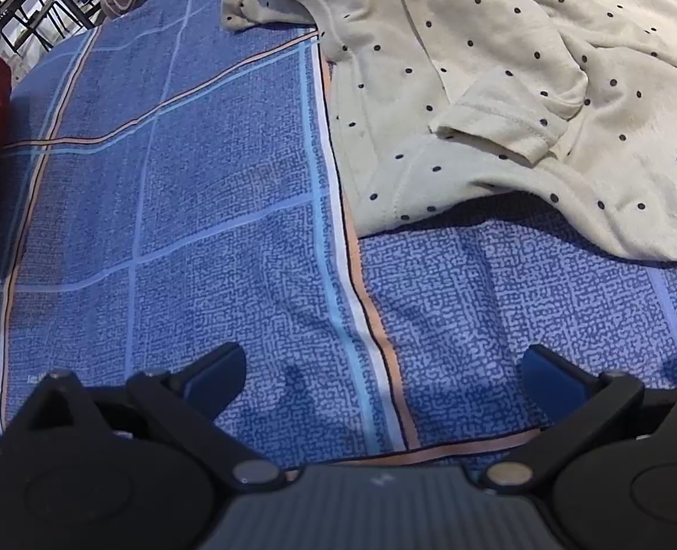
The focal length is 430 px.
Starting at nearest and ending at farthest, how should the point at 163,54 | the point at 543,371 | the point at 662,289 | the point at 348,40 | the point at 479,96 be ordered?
the point at 543,371 < the point at 662,289 < the point at 479,96 < the point at 348,40 < the point at 163,54

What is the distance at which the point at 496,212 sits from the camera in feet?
0.68

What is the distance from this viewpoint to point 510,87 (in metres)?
0.21

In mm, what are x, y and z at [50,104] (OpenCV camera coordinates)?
(-338, -186, 391)

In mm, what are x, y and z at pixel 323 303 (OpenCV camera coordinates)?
(-8, 15, 223)

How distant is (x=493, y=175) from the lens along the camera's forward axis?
7.80 inches

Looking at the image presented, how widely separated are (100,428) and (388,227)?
0.18 m

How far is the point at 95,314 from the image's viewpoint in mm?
287

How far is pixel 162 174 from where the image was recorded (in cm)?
31.6

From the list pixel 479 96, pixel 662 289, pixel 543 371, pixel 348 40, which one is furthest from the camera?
pixel 348 40

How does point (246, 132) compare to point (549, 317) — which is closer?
point (549, 317)

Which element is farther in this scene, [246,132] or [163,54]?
[163,54]

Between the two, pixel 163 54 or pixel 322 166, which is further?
pixel 163 54

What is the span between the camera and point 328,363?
8.24 inches

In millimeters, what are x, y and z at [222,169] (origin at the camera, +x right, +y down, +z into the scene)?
(-83, -73, 292)

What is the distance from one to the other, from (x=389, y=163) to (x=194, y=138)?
17.5 centimetres

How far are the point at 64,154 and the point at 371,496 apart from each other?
0.45 metres

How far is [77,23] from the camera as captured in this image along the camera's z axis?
2710mm

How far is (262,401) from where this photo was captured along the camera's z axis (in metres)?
0.21

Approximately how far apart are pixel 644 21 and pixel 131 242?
1.311 ft

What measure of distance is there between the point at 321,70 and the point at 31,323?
0.31 m

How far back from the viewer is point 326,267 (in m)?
0.23

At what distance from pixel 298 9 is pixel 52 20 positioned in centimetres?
402.2
